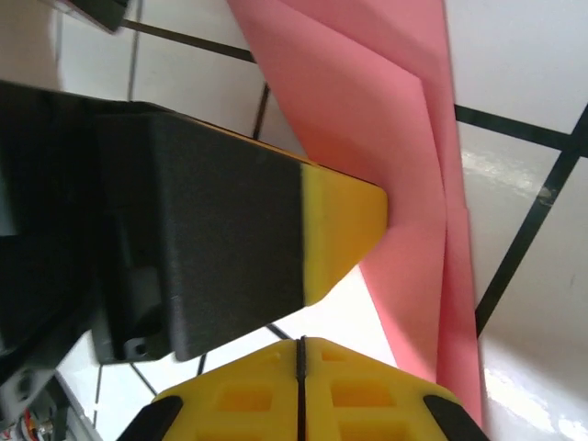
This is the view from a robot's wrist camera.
Input: Does the spot at pixel x=410, y=213 appear deeper in the image than the spot at pixel x=271, y=307? (Y/N)
Output: Y
Input: distance camera the spot at pixel x=280, y=103
No need to be exact. Tell me briefly.
Output: 137 mm.
Input: Please report the distance between the lens and the spot at pixel x=480, y=289. No need to be exact. Tell me briefly.
Output: Approximately 101 mm.
Input: Calculate the distance from the spot at pixel x=480, y=289 to the spot at pixel x=120, y=395. No need to be exact. Tell me briefly.
Output: ~255 mm
Input: Depth estimate for the spot at pixel x=110, y=246, please. No need to be exact. Tell me briefly.
Output: Around 87 mm.
Input: Compute the depth of the spot at pixel x=120, y=395 in camera coordinates. No need to be exact. Tell me briefly.
Output: 255 mm from the camera.
